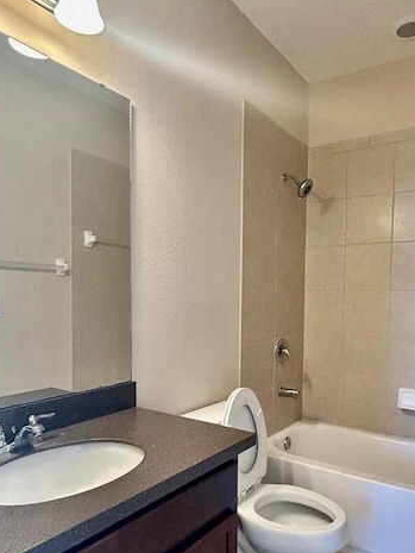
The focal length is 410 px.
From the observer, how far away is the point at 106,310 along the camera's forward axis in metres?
1.52

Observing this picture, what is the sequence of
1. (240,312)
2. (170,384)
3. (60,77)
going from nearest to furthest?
1. (60,77)
2. (170,384)
3. (240,312)

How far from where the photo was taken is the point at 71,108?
57.9 inches

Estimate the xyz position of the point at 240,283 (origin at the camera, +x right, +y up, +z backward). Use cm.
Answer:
(18, -5, -214)

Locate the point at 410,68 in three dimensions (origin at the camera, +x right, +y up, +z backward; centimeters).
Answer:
(119, 118, -243)

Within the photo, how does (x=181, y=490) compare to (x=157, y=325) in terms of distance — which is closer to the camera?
(x=181, y=490)

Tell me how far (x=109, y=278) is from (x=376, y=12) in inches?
73.0

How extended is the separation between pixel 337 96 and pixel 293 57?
0.38 metres

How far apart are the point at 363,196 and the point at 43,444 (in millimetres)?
2208

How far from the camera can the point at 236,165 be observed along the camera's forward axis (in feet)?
7.03

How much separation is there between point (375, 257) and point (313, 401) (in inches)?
40.5

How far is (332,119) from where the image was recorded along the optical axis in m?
2.72

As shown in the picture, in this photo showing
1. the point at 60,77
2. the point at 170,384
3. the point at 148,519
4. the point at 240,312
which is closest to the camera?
the point at 148,519

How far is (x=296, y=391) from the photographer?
8.29ft

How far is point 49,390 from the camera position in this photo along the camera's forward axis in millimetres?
1324

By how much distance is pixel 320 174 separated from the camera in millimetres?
2739

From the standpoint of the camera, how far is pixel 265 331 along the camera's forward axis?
2.32 m

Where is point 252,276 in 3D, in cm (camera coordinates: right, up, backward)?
(26, -2, -223)

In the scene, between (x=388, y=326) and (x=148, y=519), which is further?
(x=388, y=326)

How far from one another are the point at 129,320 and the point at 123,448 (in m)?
0.53

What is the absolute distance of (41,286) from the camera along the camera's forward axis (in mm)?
1361

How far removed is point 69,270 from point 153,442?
25.2 inches

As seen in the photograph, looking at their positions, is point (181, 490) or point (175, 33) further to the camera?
point (175, 33)
